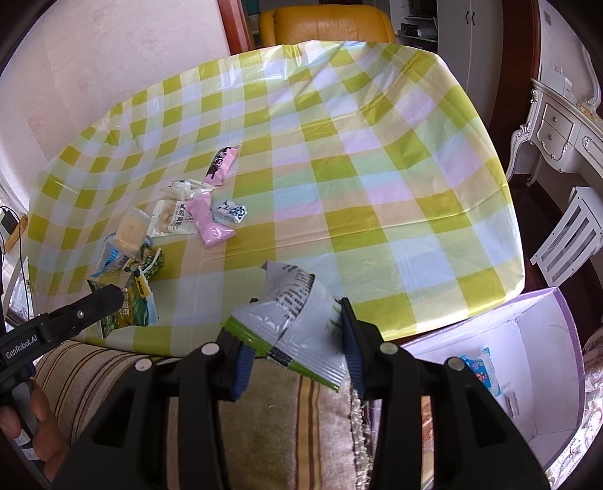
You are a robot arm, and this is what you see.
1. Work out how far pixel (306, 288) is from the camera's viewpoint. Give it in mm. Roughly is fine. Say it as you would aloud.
one hundred two millimetres
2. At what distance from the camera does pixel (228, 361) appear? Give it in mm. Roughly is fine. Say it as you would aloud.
seventy-four millimetres
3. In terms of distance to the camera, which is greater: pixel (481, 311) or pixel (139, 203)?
pixel (139, 203)
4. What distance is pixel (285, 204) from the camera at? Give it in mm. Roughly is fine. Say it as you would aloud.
two hundred seventy-seven millimetres
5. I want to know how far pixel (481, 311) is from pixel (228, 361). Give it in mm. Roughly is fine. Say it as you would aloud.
two hundred twenty-five millimetres
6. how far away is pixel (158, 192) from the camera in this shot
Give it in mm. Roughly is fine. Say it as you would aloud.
three hundred forty-nine millimetres
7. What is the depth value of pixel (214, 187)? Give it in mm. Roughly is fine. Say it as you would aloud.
three hundred sixteen millimetres
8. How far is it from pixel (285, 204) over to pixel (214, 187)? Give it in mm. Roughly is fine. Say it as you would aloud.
one hundred twenty millimetres
